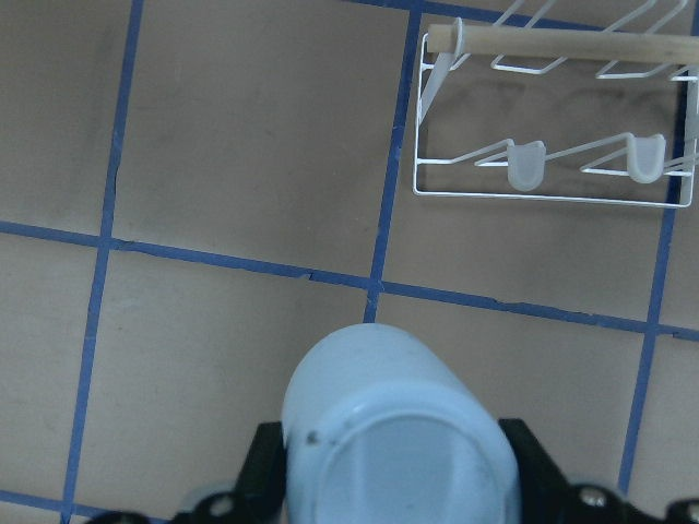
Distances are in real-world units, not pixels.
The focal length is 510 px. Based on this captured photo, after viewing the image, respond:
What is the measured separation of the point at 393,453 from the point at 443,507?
0.77 inches

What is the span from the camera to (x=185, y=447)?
44.9 cm

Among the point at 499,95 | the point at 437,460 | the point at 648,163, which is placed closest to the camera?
the point at 437,460

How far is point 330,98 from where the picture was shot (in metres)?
0.433

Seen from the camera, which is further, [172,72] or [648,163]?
[172,72]

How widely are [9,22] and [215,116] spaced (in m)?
0.200

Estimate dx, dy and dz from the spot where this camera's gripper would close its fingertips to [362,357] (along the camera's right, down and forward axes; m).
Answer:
(-0.009, -0.027, 0.001)

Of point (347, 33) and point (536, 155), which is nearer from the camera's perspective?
point (536, 155)

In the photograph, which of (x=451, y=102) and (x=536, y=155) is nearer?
(x=536, y=155)

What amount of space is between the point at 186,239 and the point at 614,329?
0.377m

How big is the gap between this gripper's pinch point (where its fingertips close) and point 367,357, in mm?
28

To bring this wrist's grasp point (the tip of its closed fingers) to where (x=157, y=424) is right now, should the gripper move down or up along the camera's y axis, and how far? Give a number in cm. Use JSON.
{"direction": "down", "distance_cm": 8.6}

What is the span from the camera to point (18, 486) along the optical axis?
454mm

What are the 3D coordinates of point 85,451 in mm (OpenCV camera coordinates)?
(-237, 169, 451)

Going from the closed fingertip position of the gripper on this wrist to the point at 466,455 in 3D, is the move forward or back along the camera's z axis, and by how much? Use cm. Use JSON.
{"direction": "back", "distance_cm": 2.7}

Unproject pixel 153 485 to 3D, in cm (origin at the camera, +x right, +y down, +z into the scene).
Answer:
(-17.6, 19.9, 45.1)

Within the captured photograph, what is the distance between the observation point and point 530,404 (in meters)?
0.439

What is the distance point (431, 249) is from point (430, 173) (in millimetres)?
65

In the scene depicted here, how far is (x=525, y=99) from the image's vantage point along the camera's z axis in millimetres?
428

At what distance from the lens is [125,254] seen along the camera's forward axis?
44.4 centimetres

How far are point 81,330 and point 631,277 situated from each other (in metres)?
0.480

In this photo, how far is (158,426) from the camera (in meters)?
0.449

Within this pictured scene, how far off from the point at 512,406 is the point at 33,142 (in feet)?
1.564

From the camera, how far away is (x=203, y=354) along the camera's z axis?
1.460ft

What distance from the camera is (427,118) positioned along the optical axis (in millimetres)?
431

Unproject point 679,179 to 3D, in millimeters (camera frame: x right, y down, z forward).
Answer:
(277, -70, 427)

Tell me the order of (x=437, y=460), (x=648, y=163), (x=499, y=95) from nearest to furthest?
(x=437, y=460)
(x=648, y=163)
(x=499, y=95)
